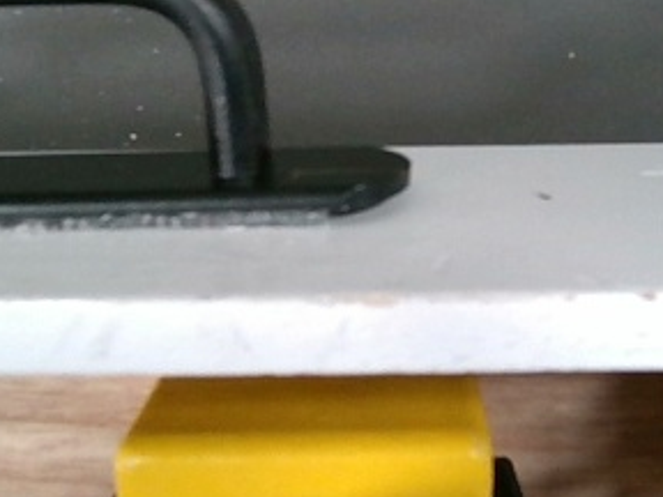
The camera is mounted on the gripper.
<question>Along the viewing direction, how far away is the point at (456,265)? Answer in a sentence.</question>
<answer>Its depth is about 10.0 cm.</answer>
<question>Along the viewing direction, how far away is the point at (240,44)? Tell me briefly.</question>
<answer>Estimated at 11.9 cm.</answer>
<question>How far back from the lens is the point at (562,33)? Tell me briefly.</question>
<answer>Approximately 26.1 cm.</answer>
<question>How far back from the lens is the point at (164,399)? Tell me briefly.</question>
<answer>13.0 cm, roughly.</answer>
